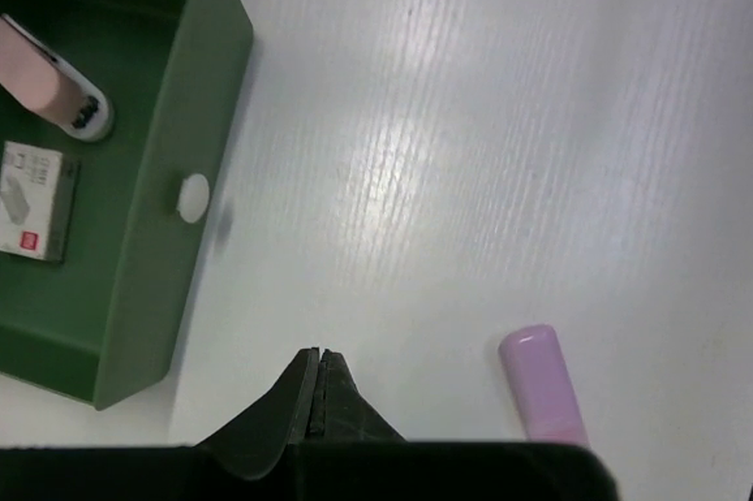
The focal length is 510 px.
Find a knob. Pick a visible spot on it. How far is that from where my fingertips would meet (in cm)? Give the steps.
Where the fingertips would meet: pixel (317, 364), depth ≈ 14.9 cm
Knob: pixel (193, 197), depth ≈ 21.7 cm
Ahead = object depth - fingertip depth = 21.7 - 14.9 = 6.8 cm
Right of the fingertips ≈ -5.6 cm
Down from the fingertips ≈ -6.3 cm
Straight-line distance = sqrt(ahead^2 + right^2 + down^2) = sqrt(6.8^2 + (-5.6)^2 + (-6.3)^2) = 10.8 cm
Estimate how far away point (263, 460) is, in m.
0.072
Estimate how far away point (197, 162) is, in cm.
22.9
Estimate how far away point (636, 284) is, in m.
0.229
